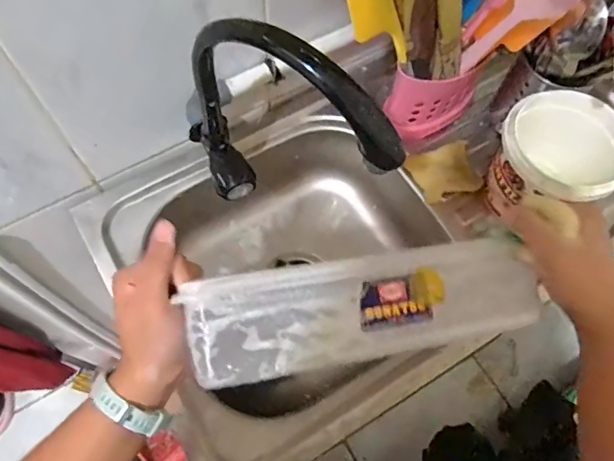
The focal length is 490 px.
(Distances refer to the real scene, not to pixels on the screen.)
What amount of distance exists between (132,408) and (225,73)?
0.373 m

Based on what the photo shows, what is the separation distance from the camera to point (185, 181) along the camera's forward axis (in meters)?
0.615

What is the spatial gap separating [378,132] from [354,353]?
0.153 m

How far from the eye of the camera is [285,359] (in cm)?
31.8

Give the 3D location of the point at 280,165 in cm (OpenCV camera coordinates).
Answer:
(-3.8, -9.1, 68.9)

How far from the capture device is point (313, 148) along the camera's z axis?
682 millimetres

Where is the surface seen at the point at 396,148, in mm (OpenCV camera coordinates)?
(63, -58, 349)

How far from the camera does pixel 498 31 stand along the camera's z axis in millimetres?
464

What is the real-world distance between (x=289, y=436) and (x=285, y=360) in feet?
0.759

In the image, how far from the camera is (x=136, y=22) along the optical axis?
0.430m

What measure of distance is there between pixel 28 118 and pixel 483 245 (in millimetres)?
422

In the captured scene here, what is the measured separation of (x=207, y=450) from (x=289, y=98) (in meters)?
0.441

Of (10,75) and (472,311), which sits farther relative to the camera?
(10,75)

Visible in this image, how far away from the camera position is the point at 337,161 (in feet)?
2.280

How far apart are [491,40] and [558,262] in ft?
0.808

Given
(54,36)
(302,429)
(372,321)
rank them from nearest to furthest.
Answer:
(372,321) → (54,36) → (302,429)

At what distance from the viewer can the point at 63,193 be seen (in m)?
0.576

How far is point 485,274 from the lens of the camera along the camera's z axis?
0.366 metres

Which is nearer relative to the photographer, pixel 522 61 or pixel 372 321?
pixel 372 321

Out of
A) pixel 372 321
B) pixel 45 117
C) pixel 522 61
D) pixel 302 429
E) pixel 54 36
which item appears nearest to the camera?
pixel 372 321

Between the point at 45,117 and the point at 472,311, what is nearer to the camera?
the point at 472,311

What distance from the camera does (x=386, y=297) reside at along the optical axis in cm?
33.8

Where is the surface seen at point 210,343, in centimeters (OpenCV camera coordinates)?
(-6.2, 7.2, 31.0)
